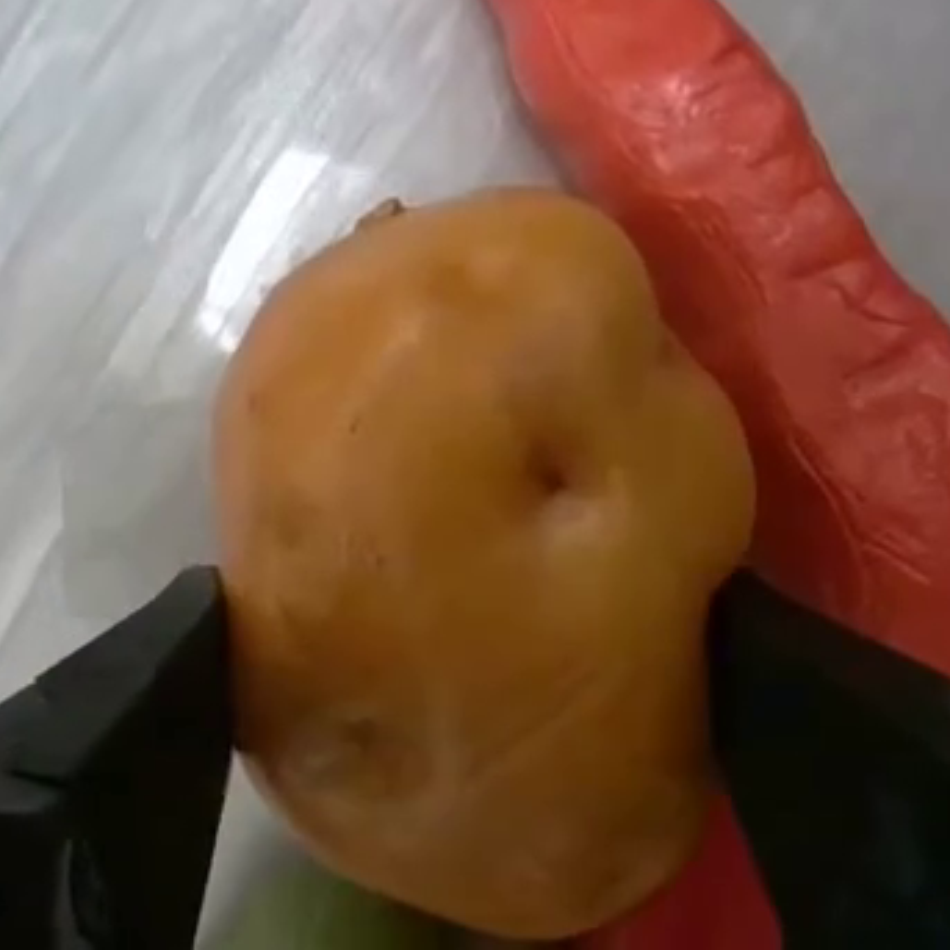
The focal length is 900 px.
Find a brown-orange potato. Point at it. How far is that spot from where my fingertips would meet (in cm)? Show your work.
Where the fingertips would meet: at (468, 617), depth ≈ 11.0 cm
Brown-orange potato: at (458, 533), depth ≈ 8.7 cm
Ahead = object depth - fingertip depth = 8.7 - 11.0 = -2.3 cm
Right of the fingertips ≈ -0.3 cm
Down from the fingertips ≈ -1.2 cm
Distance = √(ahead² + right² + down²) = √((-2.3)² + (-0.3)² + (-1.2)²) = 2.6 cm
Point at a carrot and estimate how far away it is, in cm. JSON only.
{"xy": [821, 369], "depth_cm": 11.4}
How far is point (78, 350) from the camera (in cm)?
13.9
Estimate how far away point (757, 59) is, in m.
0.117
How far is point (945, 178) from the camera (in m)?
0.139
